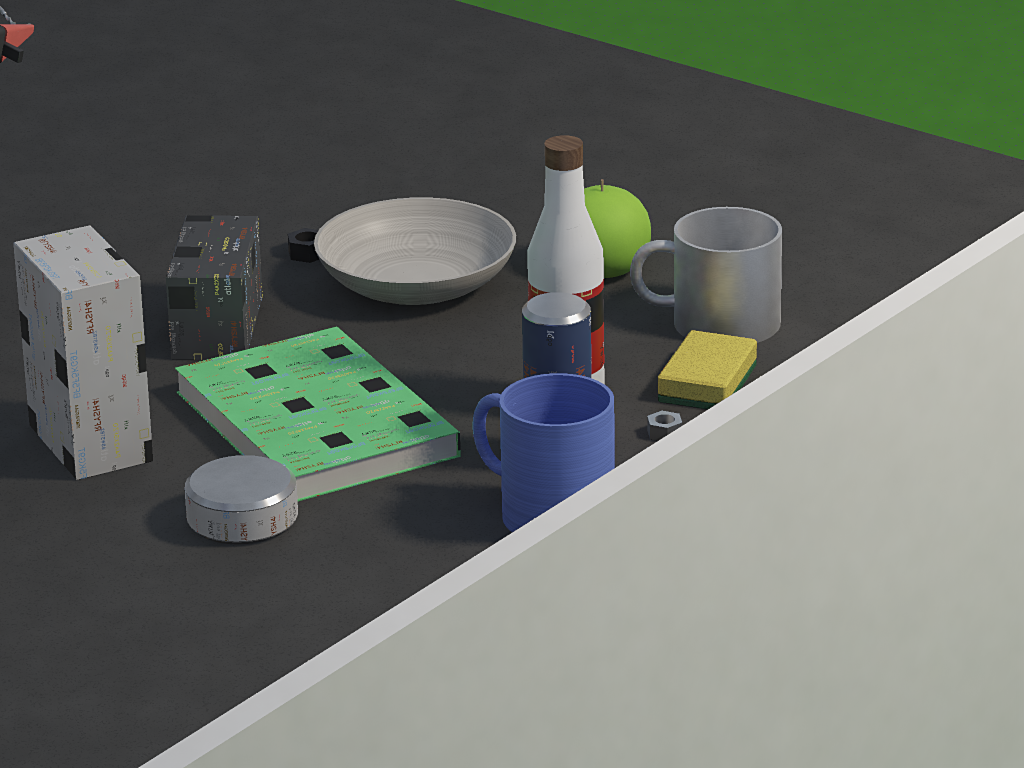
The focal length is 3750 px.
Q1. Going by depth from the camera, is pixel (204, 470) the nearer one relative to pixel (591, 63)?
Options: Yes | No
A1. Yes

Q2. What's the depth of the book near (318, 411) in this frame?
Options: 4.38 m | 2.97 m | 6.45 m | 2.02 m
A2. 2.97 m

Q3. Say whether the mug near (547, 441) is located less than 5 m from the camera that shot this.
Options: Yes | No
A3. Yes

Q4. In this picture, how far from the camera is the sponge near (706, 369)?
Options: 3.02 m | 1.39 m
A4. 3.02 m

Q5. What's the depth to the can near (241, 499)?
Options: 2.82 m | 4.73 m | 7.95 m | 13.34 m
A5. 2.82 m

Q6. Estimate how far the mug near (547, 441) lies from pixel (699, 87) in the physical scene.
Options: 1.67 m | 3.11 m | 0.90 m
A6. 0.90 m

